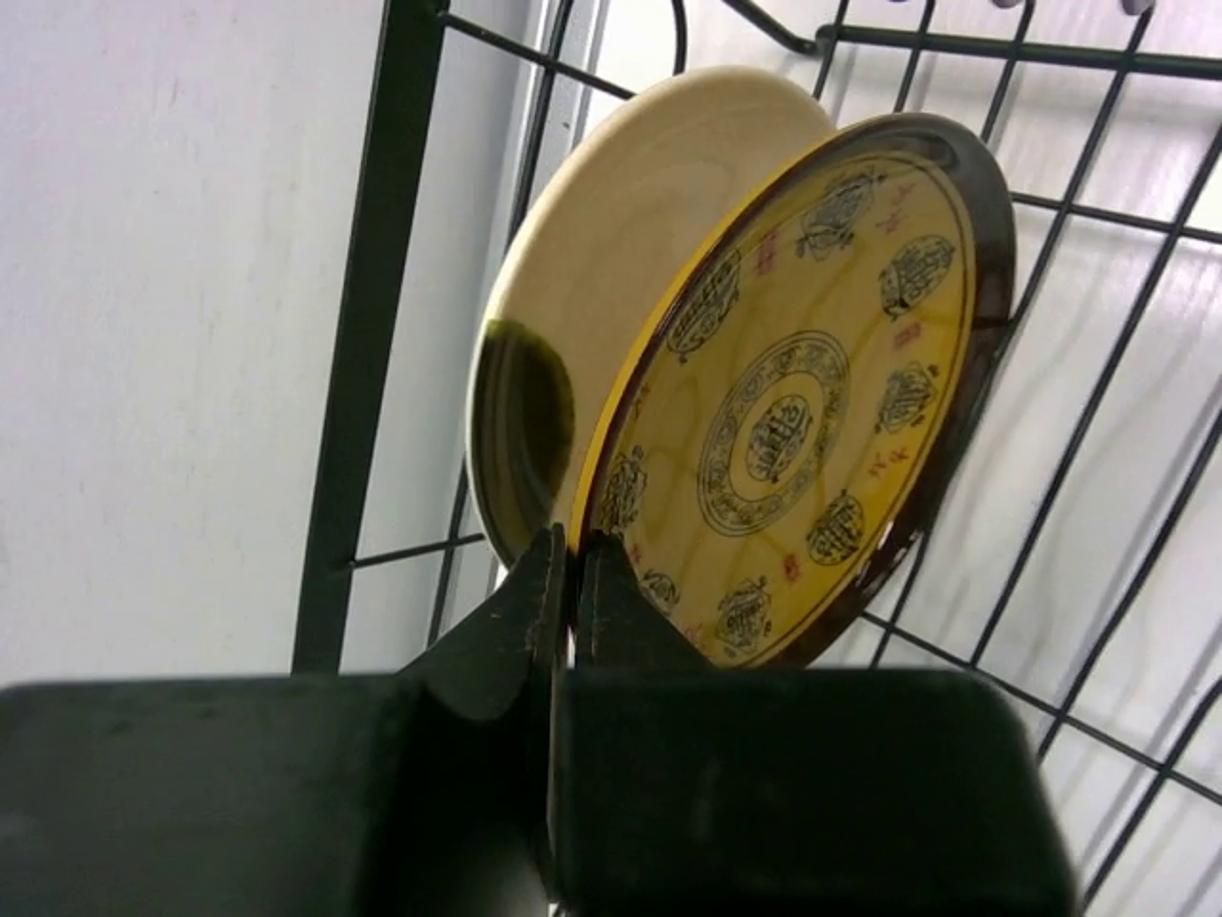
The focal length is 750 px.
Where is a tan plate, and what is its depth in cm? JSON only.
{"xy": [638, 195], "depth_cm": 15.6}
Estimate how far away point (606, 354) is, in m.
0.163
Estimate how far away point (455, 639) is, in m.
0.093
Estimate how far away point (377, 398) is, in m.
0.178
